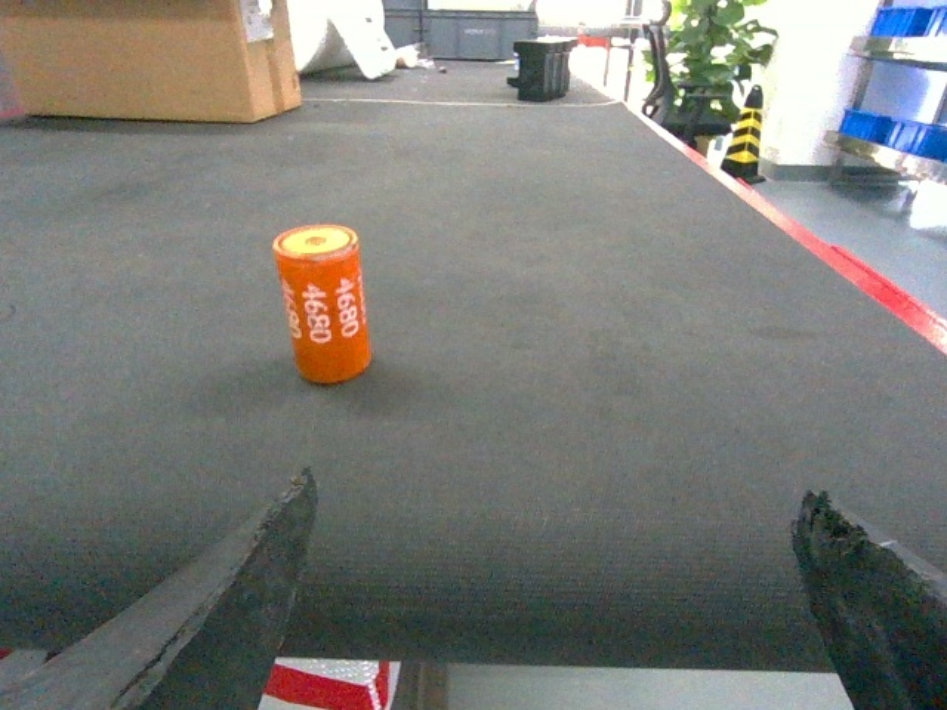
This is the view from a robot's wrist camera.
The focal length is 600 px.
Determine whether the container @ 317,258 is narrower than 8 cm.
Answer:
yes
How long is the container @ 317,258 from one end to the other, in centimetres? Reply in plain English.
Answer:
8.9 cm.
